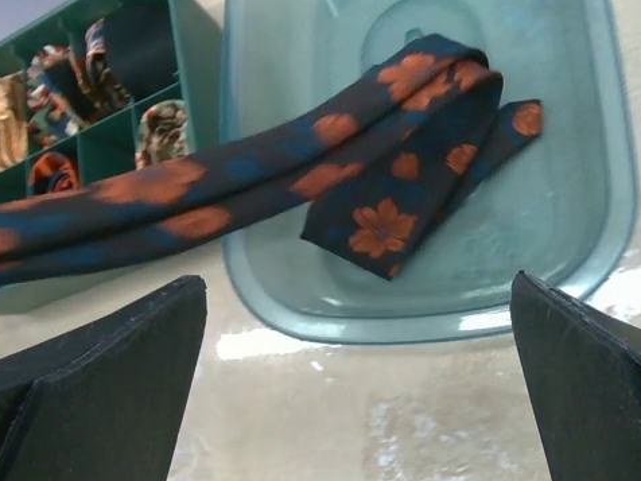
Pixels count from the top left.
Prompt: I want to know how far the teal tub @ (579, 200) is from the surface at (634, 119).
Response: Roughly 6.5 centimeters.

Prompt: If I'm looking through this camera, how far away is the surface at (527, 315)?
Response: It's about 13.2 centimeters away.

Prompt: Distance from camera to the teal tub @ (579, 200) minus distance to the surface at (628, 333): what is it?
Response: It's 23.0 centimeters farther away.

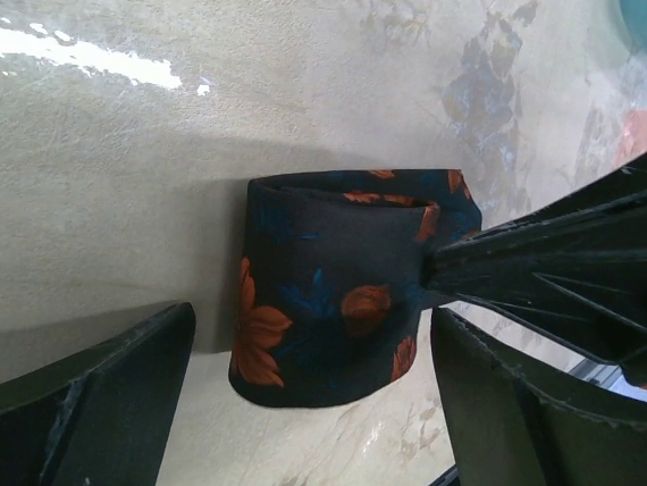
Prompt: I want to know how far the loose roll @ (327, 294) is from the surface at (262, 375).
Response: Roughly 3.4 centimeters.

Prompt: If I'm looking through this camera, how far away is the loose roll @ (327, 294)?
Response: It's about 13.6 centimeters away.

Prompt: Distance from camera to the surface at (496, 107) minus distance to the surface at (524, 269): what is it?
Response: It's 11.9 centimeters farther away.

